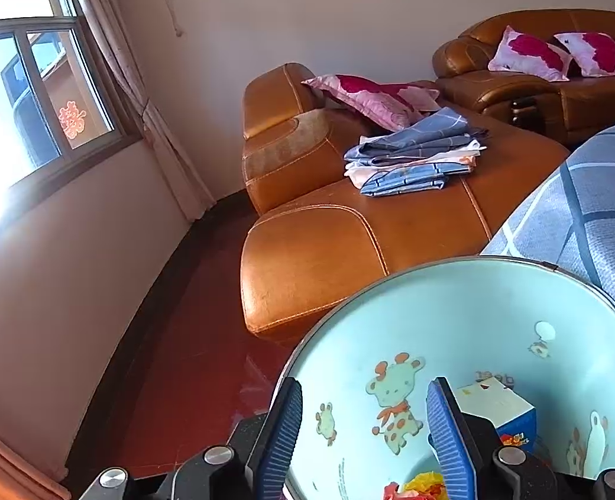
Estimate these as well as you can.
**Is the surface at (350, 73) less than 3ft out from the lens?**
no

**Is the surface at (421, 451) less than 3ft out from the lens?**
yes

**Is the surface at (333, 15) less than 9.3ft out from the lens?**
yes

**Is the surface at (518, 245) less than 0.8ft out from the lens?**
no

